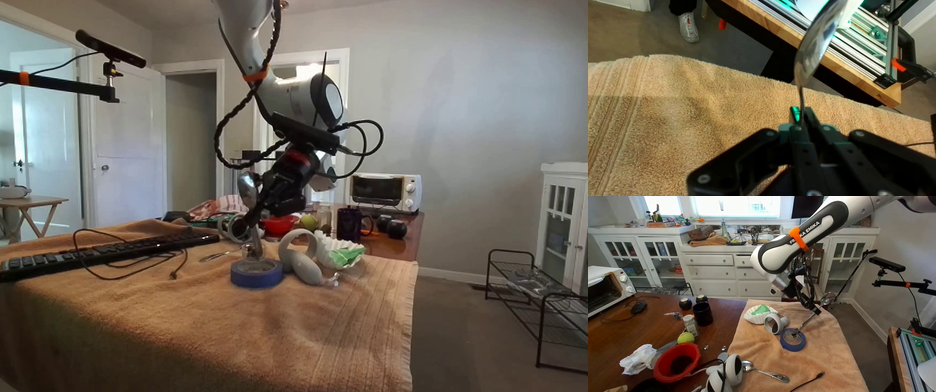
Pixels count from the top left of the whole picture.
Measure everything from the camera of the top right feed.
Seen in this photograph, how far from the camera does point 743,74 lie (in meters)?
0.341

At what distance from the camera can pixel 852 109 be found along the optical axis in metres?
0.395

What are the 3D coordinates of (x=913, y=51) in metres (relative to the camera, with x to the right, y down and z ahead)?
(0.447, -0.142, 0.596)

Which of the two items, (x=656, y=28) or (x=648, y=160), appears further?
(x=656, y=28)

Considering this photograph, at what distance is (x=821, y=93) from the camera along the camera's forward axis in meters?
0.388

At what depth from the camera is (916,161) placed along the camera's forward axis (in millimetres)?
96

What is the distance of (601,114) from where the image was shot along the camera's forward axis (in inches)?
9.36

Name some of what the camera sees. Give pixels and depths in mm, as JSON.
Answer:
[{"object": "silver spoon", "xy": [815, 49], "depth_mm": 128}]

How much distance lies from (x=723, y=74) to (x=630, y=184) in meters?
0.188

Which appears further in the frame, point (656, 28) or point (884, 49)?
point (656, 28)

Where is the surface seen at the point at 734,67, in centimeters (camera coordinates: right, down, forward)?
(-18.8, -20.6, 129.0)

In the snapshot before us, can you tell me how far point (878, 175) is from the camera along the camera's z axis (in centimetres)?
7.8

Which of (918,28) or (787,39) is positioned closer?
(787,39)

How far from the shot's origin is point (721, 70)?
32.9 centimetres

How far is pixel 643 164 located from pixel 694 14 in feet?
4.506

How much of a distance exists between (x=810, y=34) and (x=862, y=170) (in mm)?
86

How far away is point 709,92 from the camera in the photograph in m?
0.303

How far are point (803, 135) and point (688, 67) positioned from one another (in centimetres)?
24.9
